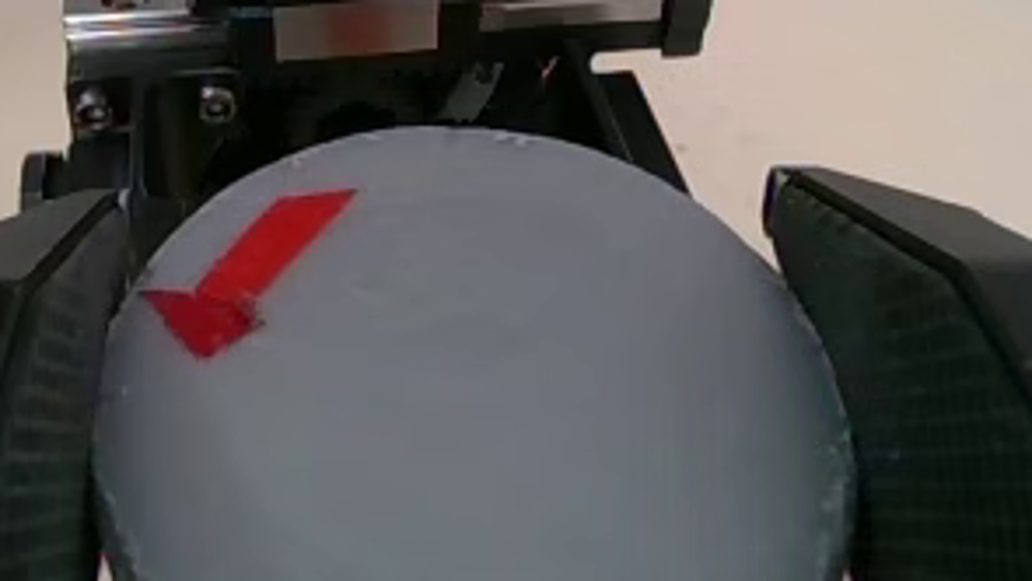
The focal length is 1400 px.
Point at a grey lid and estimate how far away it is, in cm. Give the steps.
Pixel: (481, 544)
Opposite edges: (99, 483), (848, 483)
Apparent size = 848 - 99 = 749 px
True size ~ 4.5 cm
Distance = focal length * true size / apparent size = 1400 * 4.5 / 749 = 8.4 cm
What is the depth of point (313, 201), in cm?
10.1
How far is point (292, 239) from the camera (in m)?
0.10
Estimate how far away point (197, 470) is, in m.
0.08
